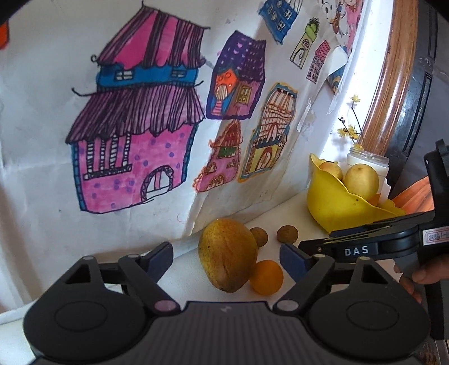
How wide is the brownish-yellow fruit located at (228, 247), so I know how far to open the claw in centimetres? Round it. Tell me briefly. 5 centimetres wide.
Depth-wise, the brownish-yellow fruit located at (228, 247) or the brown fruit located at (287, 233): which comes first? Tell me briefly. Closer: the brownish-yellow fruit
